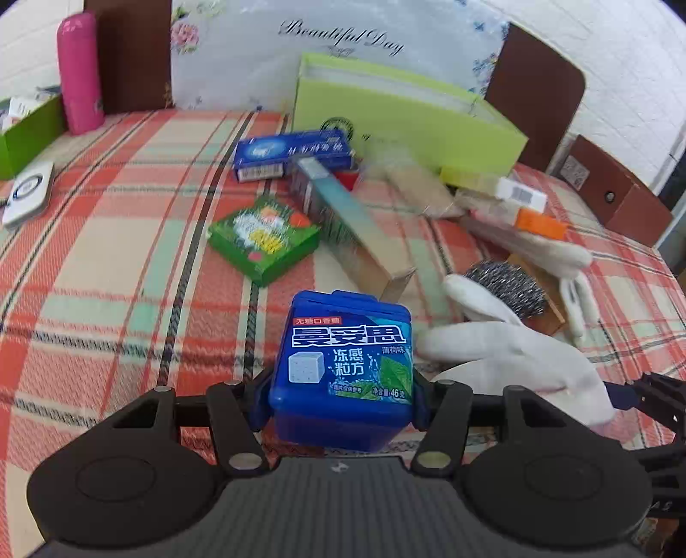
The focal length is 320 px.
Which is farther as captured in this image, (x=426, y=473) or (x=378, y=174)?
(x=378, y=174)

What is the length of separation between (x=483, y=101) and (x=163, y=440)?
20.99 inches

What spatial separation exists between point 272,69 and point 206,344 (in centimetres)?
39.5

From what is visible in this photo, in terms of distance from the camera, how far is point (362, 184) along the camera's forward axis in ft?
1.029

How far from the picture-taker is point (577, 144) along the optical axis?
46.7 cm

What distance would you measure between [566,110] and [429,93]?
11.54 inches

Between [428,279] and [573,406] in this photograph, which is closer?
[573,406]

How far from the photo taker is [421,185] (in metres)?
0.308

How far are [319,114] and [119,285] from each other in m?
0.245

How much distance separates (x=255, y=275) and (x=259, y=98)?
0.344 m

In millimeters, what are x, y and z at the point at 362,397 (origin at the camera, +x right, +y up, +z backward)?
(8, -37, -107)

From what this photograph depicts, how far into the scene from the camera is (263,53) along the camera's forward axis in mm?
344

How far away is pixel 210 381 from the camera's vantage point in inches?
6.44

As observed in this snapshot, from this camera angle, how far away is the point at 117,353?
157 mm

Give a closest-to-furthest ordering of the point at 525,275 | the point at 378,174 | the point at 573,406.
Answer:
the point at 573,406, the point at 525,275, the point at 378,174

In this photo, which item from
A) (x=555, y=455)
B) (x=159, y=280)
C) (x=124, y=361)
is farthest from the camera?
(x=159, y=280)

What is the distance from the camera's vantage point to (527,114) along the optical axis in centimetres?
43.0

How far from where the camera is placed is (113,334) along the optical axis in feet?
0.536

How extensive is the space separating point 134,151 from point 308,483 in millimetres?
381

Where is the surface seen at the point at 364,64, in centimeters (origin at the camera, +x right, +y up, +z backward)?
(3.7, 32.0, -36.9)

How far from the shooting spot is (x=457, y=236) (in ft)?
0.964

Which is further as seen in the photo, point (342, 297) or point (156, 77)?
point (156, 77)

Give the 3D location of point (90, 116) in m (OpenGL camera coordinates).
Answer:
(-0.368, 0.259, -0.310)
